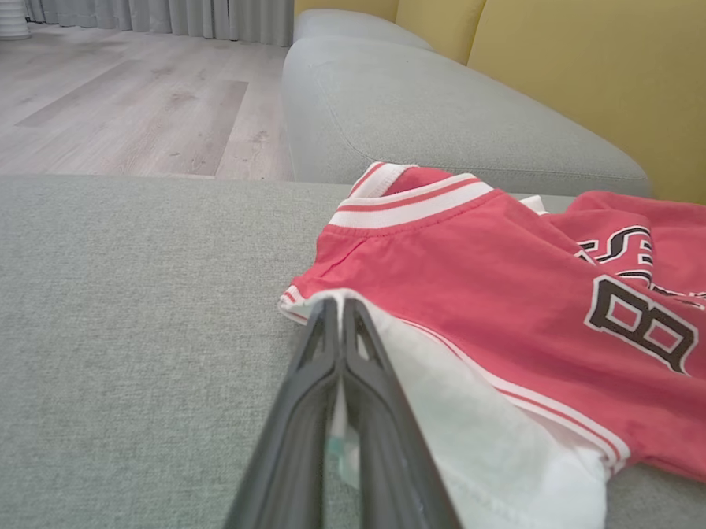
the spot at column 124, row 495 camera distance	124 mm
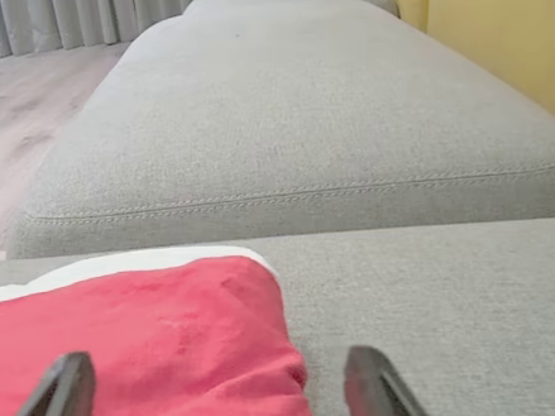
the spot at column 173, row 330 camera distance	210 mm
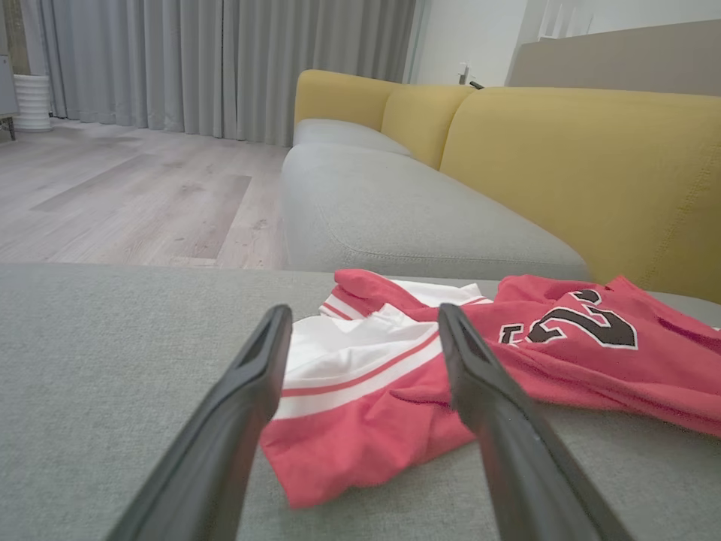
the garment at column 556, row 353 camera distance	252 mm
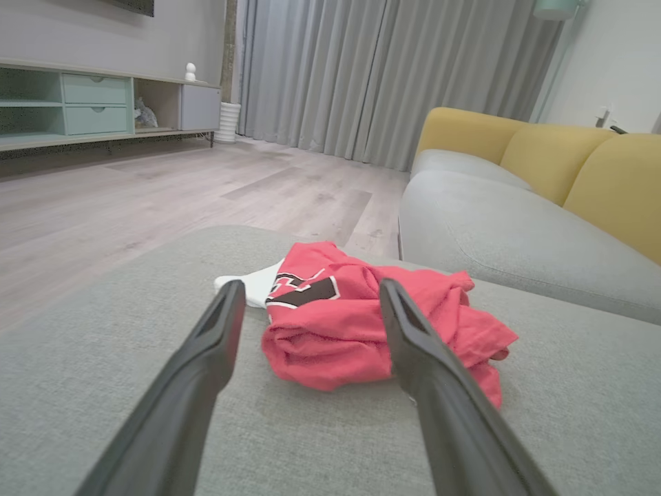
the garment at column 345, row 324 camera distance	217 mm
